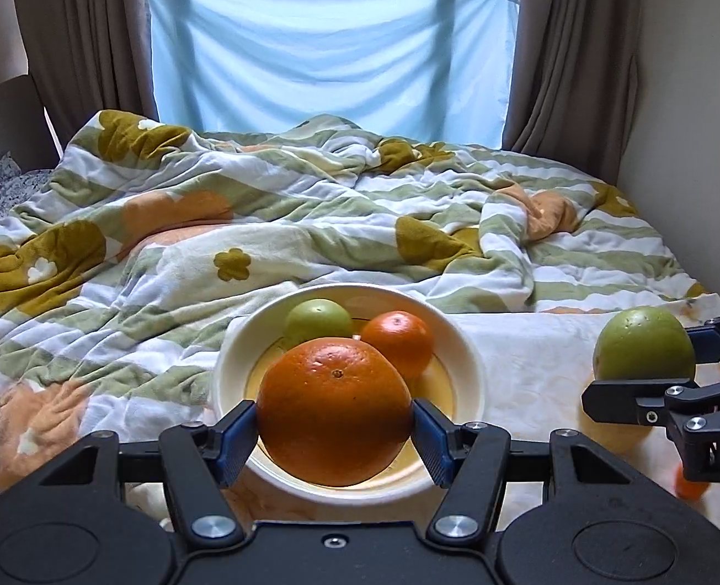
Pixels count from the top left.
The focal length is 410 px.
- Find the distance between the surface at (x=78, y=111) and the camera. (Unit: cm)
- 105.9 cm, roughly.
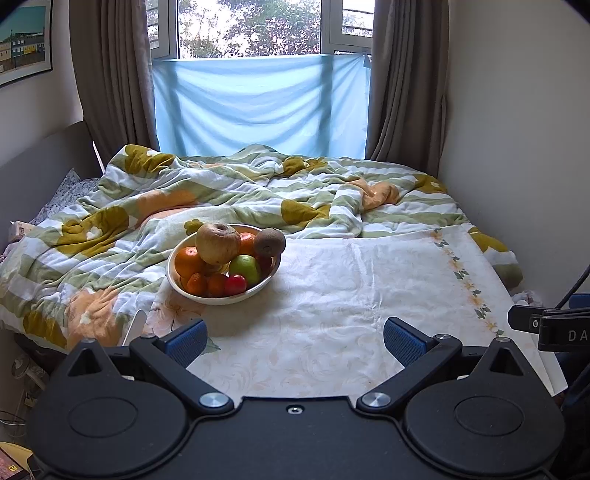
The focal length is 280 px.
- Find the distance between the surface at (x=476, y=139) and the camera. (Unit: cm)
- 97.5 cm, roughly.
